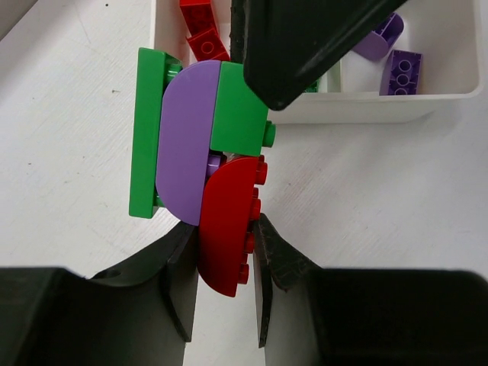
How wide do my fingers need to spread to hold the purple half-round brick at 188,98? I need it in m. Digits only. 0.019
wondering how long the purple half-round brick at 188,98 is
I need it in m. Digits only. 0.058
